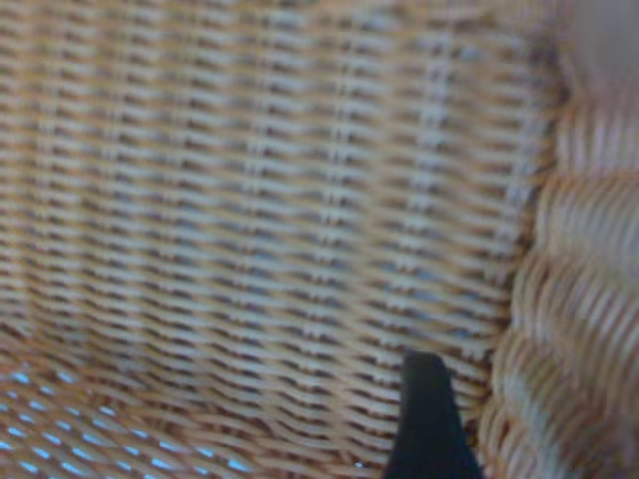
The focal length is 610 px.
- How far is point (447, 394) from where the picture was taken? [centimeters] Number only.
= 10.5
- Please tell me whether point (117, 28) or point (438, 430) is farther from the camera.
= point (117, 28)
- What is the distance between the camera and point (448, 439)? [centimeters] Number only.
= 9.1
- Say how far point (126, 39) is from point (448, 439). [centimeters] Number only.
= 14.4
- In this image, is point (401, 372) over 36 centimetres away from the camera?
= no
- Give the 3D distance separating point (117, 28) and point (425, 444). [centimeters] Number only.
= 14.7
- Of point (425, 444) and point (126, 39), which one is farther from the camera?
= point (126, 39)
